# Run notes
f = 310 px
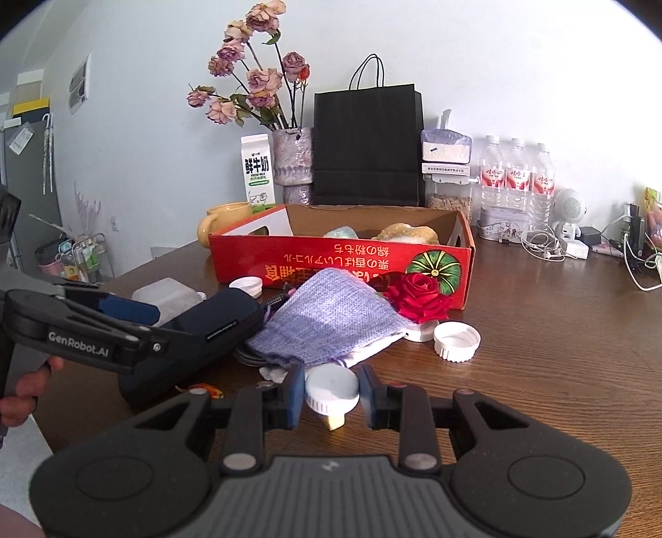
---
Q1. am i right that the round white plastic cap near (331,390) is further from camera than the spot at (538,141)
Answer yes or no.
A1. no

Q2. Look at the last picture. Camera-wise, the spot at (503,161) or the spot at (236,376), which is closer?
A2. the spot at (236,376)

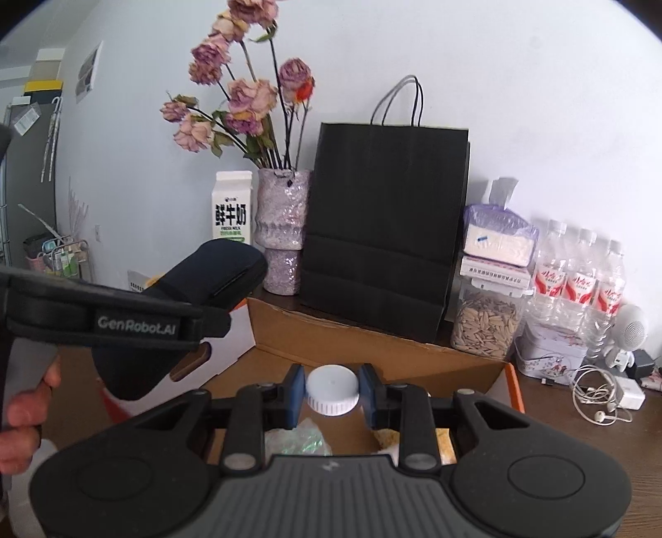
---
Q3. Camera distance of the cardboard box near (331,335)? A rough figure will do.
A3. 35 cm

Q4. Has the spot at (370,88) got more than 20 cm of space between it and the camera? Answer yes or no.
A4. yes

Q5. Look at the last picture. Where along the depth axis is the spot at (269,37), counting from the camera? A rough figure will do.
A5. 30 cm

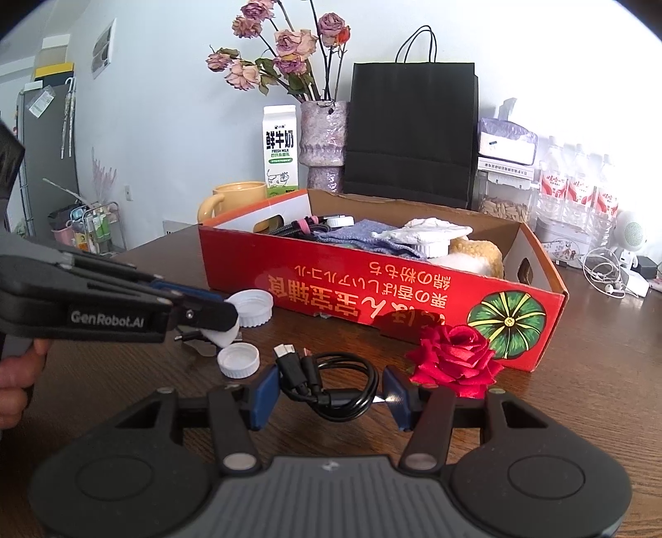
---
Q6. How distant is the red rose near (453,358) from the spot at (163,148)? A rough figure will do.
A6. 134 cm

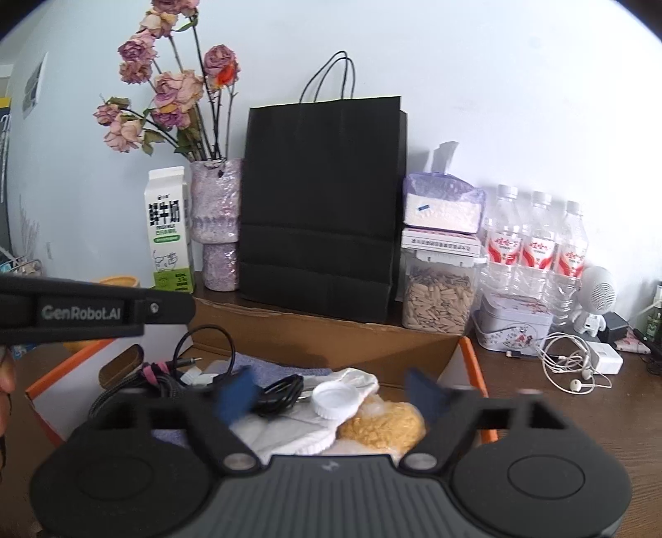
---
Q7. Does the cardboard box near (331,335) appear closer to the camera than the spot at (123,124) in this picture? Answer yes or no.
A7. yes

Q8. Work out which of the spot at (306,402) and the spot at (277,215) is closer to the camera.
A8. the spot at (306,402)

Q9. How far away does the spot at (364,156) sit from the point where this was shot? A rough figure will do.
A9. 38 cm

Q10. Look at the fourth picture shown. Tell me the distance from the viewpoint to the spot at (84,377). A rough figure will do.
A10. 20 cm

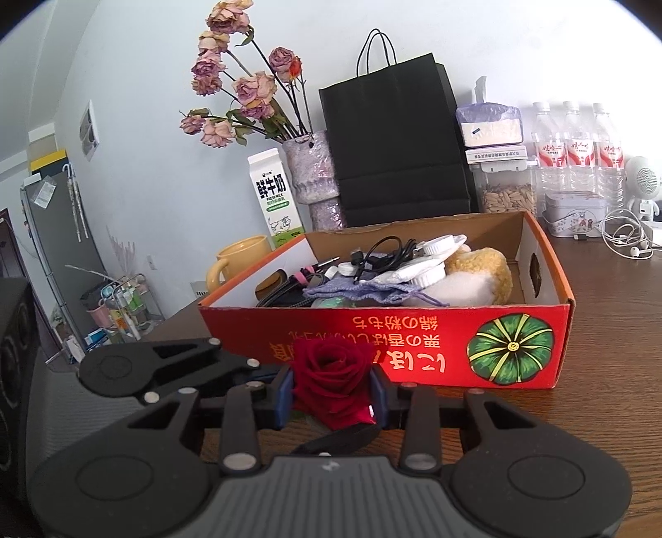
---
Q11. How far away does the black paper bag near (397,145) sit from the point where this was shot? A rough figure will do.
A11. 49 cm

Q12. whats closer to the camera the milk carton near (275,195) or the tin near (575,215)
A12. the tin

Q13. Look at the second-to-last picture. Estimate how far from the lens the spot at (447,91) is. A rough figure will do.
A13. 40 cm

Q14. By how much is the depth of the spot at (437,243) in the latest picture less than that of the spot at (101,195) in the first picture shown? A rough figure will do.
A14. 110 cm

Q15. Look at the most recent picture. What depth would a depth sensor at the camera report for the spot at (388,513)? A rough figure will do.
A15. 4 cm

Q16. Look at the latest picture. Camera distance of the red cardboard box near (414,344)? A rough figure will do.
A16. 20 cm

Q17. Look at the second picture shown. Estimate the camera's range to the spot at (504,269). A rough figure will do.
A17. 35 cm

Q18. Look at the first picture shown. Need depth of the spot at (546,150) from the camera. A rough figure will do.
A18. 51 cm

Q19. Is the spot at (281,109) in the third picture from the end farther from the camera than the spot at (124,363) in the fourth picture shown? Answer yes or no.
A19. yes

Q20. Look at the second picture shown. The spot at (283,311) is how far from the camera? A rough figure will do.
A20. 37 cm

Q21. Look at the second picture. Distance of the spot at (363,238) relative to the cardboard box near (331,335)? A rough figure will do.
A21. 19 cm

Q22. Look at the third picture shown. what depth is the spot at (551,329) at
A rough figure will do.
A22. 18 cm

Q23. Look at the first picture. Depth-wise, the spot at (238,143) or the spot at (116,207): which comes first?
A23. the spot at (238,143)

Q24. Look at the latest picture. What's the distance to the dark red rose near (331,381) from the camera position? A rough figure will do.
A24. 13 cm

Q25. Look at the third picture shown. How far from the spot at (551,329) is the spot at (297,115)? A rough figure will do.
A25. 62 cm

